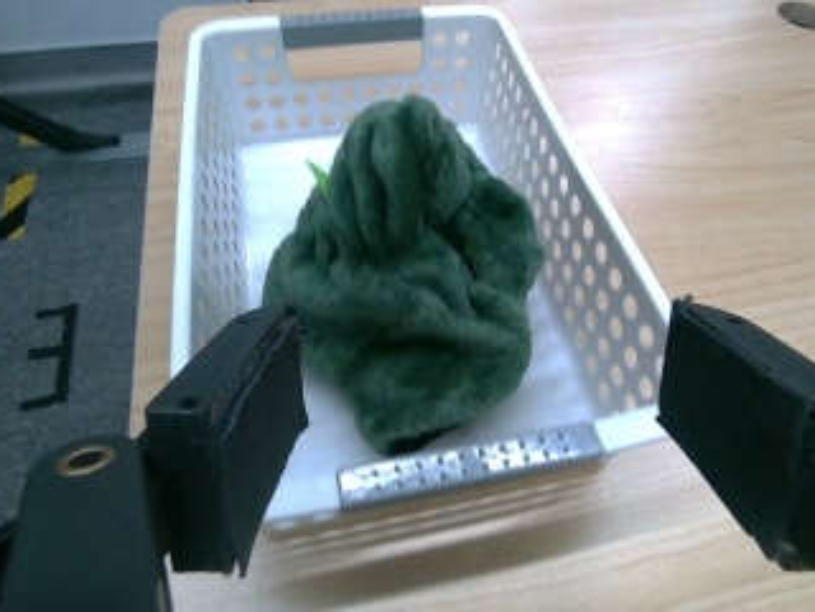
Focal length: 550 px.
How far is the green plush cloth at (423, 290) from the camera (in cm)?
21.6
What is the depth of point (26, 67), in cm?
125.0
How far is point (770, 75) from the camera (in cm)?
43.0
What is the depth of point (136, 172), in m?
1.149
